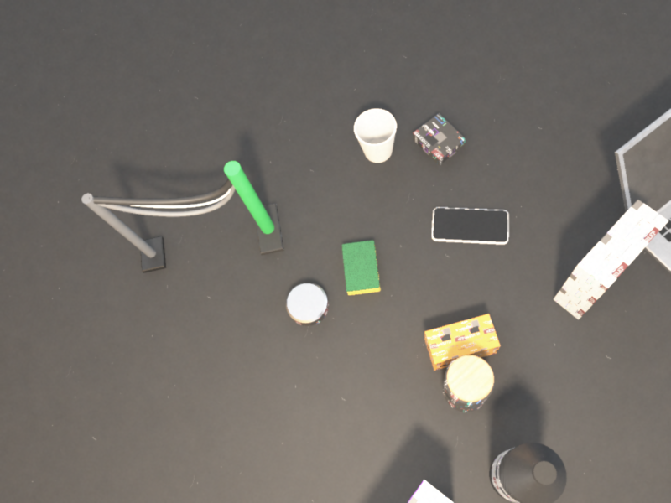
distance from the cup seen at (376, 132) to the can seen at (307, 303): 0.42 meters
distance from the box seen at (439, 139) to the spot at pixel (652, 110): 0.46 meters
distance from the spot at pixel (474, 365) to the spot at pixel (408, 386): 0.19 meters
distance from the spot at pixel (543, 232) to the spot at pixel (157, 247): 0.82 meters
